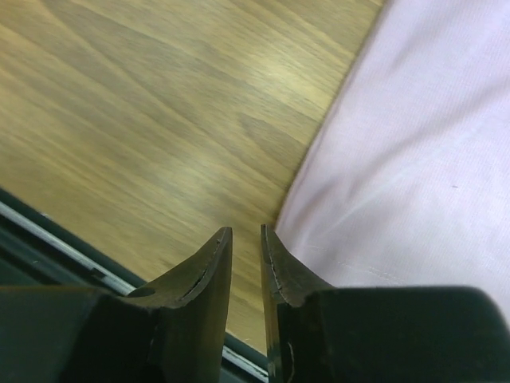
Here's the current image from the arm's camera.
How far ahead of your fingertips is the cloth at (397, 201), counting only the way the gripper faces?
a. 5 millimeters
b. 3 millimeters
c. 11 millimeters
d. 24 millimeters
d

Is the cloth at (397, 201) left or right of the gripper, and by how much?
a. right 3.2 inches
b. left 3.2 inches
a

